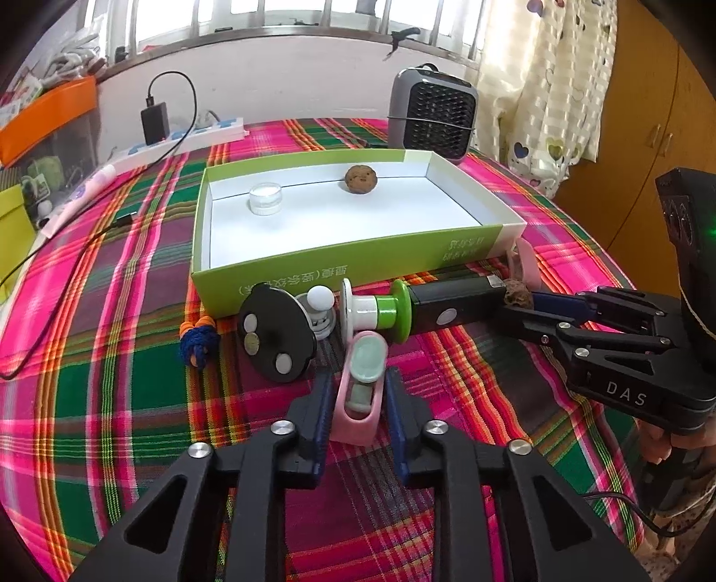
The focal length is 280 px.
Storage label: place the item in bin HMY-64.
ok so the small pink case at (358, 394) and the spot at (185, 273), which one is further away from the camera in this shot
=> the spot at (185, 273)
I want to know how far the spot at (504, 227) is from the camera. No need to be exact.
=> 18 cm
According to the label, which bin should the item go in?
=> Bin HMY-64
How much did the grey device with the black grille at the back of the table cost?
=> I can't tell its price from the photo.
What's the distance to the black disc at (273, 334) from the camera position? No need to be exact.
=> 12 cm
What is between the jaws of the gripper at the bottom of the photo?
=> A small pink object with a pale grey-green insert is between its jaws.
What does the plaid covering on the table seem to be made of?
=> Woven fabric
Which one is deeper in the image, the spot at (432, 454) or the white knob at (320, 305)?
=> the white knob at (320, 305)
